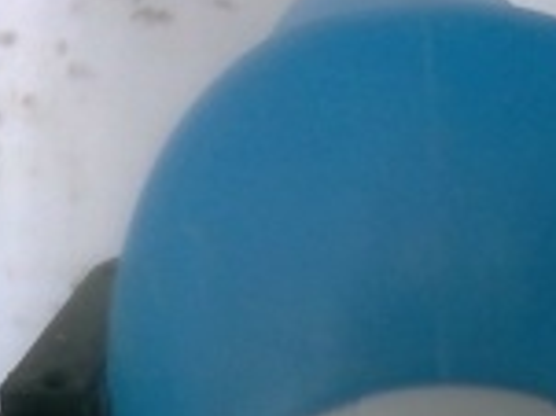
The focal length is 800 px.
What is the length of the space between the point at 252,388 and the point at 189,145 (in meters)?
0.025

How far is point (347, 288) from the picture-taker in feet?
0.228

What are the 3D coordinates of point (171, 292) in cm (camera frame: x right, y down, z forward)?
(-1.0, 0.8, 7.6)

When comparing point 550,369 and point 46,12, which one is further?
point 46,12

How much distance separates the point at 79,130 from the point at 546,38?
0.265 m

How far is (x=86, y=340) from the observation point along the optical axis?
8.7 centimetres

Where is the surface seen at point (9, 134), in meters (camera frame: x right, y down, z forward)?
(-0.106, -0.028, 0.326)

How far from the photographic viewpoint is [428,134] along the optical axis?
7.2cm

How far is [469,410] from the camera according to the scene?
6.0 centimetres

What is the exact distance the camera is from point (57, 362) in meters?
0.083

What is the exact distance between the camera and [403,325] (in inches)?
2.67

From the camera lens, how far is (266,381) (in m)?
0.070

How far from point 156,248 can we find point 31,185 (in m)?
0.268

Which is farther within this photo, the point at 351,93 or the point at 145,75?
the point at 145,75

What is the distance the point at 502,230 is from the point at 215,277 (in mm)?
26

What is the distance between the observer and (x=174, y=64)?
0.307 meters

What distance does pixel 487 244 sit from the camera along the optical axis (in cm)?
6.9

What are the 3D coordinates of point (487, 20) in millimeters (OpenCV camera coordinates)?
(20, -18, 77)

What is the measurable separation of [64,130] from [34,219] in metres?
0.040

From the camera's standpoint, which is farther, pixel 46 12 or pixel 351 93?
pixel 46 12
